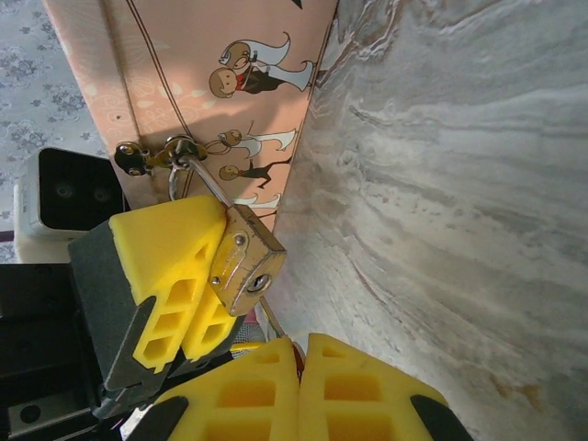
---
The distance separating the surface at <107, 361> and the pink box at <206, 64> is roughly 9 centimetres.
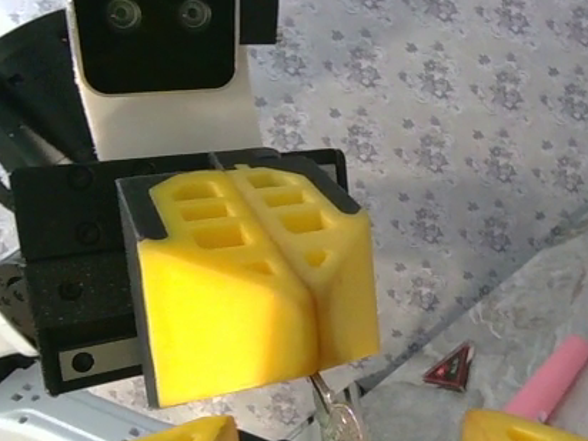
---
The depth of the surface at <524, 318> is 53 centimetres.
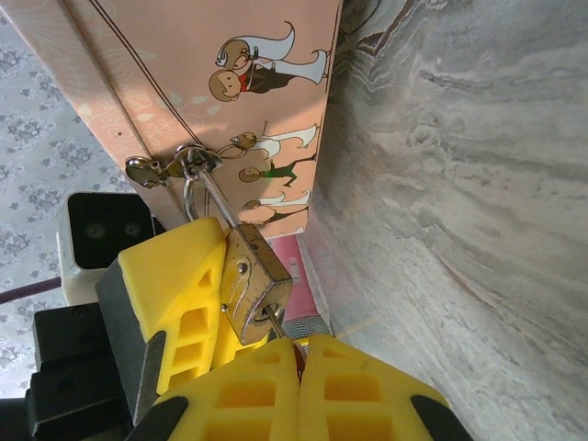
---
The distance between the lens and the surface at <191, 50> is 11 centimetres.
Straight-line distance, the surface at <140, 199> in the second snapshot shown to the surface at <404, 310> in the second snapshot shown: 60 centimetres.
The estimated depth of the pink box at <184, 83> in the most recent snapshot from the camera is 12 centimetres.
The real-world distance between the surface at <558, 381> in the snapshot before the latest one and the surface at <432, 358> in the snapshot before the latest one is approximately 20 centimetres.
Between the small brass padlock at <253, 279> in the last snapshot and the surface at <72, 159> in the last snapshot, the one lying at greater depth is the surface at <72, 159> in the last snapshot.
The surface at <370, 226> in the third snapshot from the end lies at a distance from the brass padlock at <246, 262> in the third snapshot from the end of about 4 centimetres.
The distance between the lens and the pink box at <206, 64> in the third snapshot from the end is 12 centimetres.
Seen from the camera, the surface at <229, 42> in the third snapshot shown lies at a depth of 11 centimetres.
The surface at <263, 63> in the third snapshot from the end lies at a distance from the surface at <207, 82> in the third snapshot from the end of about 2 centimetres.
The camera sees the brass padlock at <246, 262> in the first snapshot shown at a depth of 11 centimetres.
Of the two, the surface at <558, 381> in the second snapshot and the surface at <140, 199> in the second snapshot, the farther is the surface at <558, 381> in the second snapshot.
